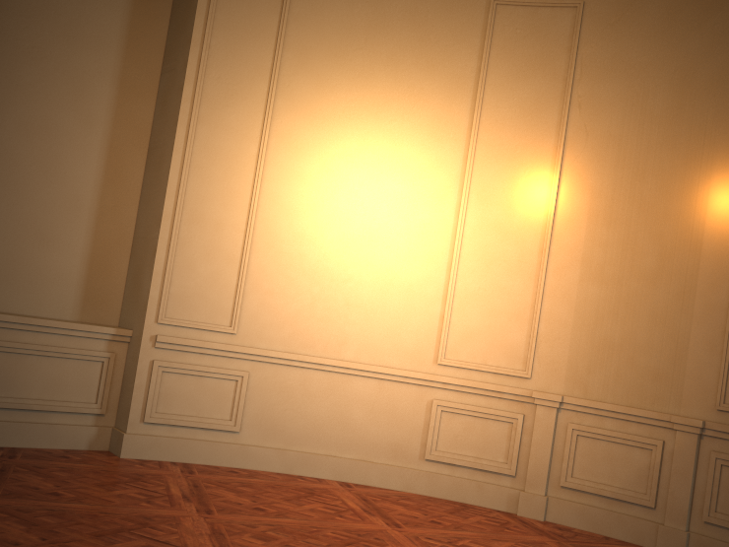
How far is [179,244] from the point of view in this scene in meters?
6.42

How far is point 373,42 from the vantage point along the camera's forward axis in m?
6.74

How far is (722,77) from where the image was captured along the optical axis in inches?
227

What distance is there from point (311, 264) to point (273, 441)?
135 centimetres

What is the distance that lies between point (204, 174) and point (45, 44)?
1425mm

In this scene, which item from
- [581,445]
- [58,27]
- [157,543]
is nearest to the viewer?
[157,543]

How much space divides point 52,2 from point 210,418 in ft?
10.4

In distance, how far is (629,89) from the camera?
618 centimetres

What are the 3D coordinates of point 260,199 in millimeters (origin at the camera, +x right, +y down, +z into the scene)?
(-770, -549, 6584)

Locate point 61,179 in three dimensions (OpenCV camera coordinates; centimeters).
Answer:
(-219, -68, 650)

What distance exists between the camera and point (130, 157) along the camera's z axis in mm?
6773

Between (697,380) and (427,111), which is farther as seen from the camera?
(427,111)

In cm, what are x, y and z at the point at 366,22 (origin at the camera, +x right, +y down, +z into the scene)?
(2, -192, 675)

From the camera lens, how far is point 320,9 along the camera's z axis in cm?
672

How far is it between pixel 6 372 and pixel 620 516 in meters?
4.26

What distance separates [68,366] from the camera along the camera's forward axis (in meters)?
6.29

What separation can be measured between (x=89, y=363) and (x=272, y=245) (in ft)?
5.08

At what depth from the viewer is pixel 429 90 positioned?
22.0ft

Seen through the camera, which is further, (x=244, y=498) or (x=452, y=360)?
(x=452, y=360)

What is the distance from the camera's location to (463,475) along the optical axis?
6.35 m

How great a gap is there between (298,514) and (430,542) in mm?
812

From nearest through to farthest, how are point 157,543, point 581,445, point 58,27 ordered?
point 157,543 → point 581,445 → point 58,27
